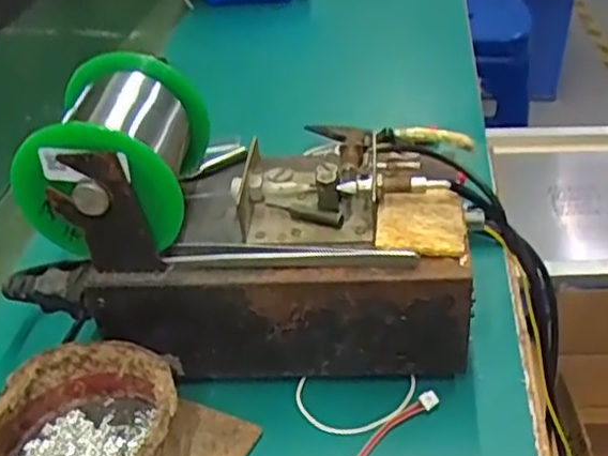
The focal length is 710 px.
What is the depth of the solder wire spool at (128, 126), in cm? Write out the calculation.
Edge pixels: (87, 60), (86, 256)
True size ≈ 9.2 cm
Size in the image = √((87 - 86)² + (256 - 60)²) = 196 px
Distance from the camera = focal length × true size / size in the image = 710 × 9.2 / 196 = 33.3 cm
